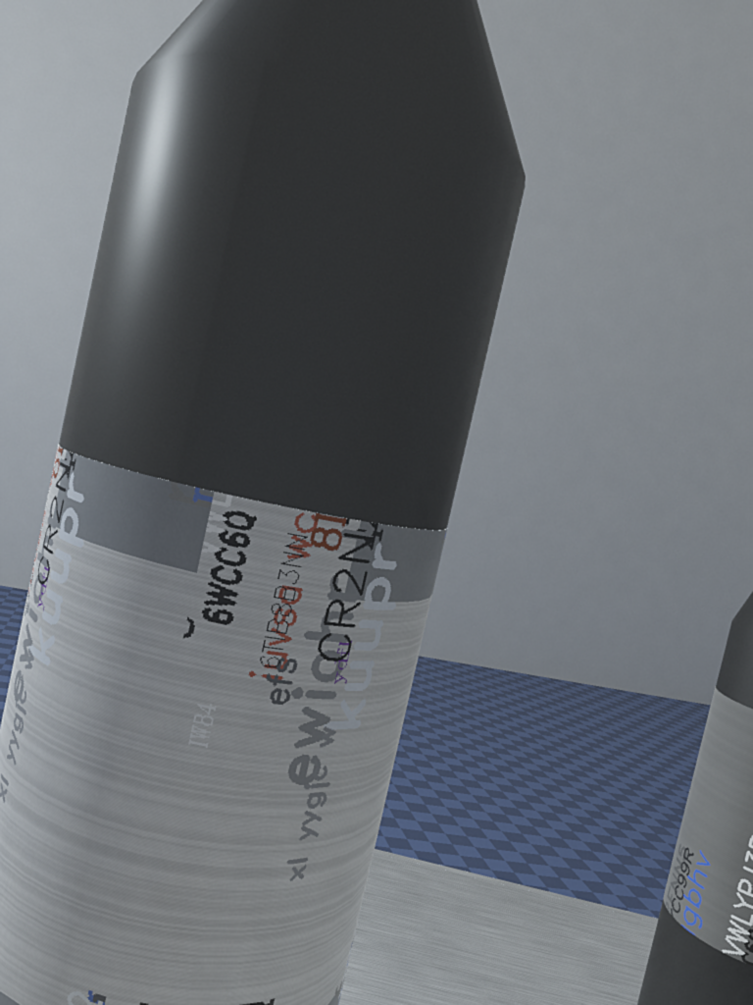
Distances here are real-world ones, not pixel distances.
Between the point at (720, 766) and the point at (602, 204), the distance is 2.72 m.
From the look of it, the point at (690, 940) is 0.31 m from the camera.
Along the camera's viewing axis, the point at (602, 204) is 2.80 m out.
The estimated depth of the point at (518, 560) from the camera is 2.86 m.
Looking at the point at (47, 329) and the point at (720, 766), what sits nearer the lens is the point at (720, 766).
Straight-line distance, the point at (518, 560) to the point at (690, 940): 2.57 m.
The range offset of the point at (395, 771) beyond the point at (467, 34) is 1.56 m.
